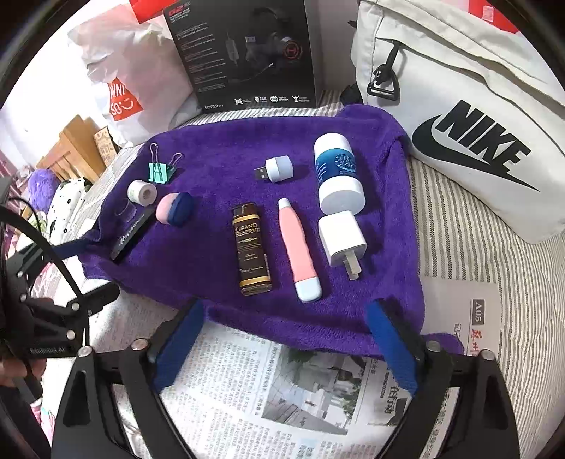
[request] How far off is pixel (256, 203) from pixel (217, 130) (mm)?
[reply] That's roughly 127 mm.
[request] I'd like to know the distance between pixel (218, 403) and pixel (195, 69). I need it in mm.
[reply] They're about 425 mm apart.
[request] Let me know whether pixel (409, 298) is farther from the camera than 50 mm.
[reply] yes
[request] How much distance separates the camera from pixel (217, 130) (mm)?
[reply] Looks like 236 mm.
[request] please estimate depth for pixel (256, 203)
I need it in mm.
[reply] Approximately 192 mm.
